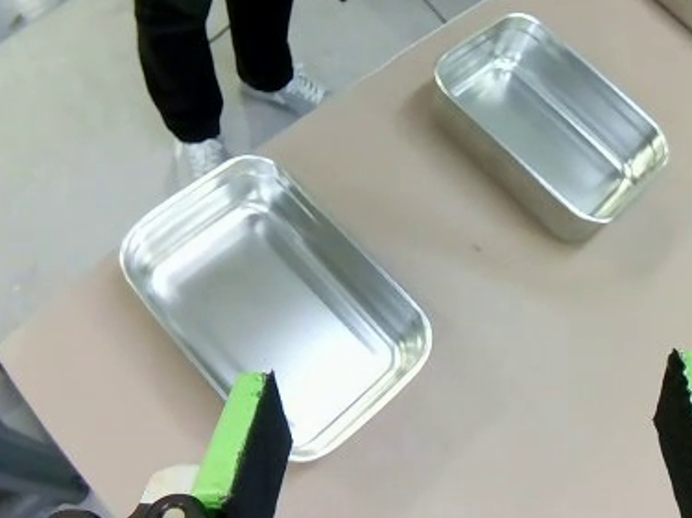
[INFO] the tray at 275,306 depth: 18.3 inches
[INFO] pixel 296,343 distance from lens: 18.0 inches
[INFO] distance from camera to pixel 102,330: 17.5 inches
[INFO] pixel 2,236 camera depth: 55.3 inches
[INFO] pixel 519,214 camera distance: 20.4 inches
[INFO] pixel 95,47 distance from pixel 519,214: 57.3 inches
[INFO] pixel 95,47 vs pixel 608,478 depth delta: 46.3 inches
